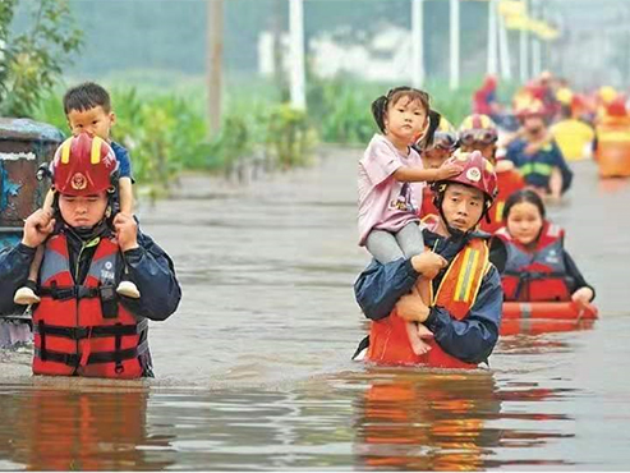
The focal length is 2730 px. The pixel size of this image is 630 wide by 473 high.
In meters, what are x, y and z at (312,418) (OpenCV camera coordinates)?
(-0.01, 0.71, 10.64)

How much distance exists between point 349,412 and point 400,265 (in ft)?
3.95

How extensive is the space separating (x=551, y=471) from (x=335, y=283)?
10.0m

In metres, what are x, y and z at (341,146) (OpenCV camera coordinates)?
(0.55, -1.85, 56.00)

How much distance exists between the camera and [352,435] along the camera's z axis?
10.1 metres

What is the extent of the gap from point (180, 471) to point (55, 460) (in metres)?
0.47

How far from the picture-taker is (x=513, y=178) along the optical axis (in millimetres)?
19284

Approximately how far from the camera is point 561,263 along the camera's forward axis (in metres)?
16.5

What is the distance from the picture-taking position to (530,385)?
1222 centimetres

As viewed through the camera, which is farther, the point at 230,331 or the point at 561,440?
the point at 230,331

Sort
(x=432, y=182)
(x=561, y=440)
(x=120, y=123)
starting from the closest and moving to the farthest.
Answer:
(x=561, y=440) → (x=432, y=182) → (x=120, y=123)

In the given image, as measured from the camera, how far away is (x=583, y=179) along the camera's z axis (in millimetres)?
40027

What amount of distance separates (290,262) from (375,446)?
11.6 metres

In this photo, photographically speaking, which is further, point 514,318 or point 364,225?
point 514,318

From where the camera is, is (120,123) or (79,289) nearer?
(79,289)

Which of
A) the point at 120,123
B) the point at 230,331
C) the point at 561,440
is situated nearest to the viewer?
the point at 561,440

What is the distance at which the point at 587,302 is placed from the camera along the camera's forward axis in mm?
16266

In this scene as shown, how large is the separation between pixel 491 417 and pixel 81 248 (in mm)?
1849

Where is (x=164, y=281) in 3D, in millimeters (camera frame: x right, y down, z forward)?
(-617, 186, 11186)

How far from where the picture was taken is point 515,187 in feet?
63.3

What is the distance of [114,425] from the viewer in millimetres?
10265

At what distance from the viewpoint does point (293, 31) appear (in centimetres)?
5041

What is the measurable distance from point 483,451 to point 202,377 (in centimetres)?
300
